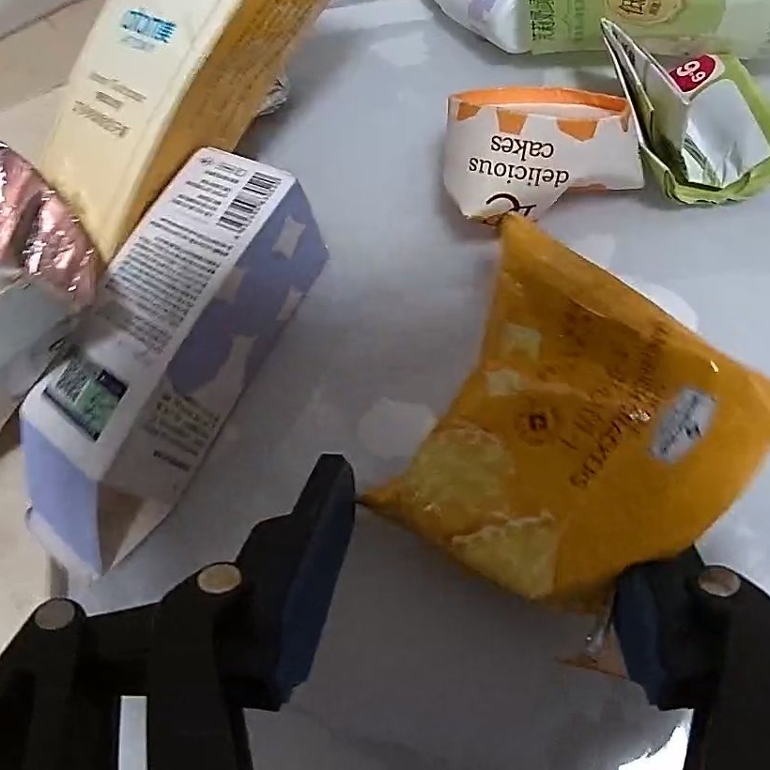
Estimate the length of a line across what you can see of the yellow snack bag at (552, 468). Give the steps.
True size ≈ 5.6 cm
Endpoints: (484, 578), (656, 304)
Size in pixels = √((656 - 484)² + (578 - 304)²) = 324 px
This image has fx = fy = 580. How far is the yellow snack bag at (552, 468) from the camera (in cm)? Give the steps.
Depth = focal length · true size / size in pixels = 580 · 5.6 / 324 = 10.0 cm
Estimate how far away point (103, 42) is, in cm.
11.4
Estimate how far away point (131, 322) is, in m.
0.11
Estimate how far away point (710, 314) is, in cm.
14.1
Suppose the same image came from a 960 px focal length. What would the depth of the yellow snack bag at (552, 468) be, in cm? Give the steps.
Depth = focal length · true size / size in pixels = 960 · 5.6 / 324 = 16.6 cm
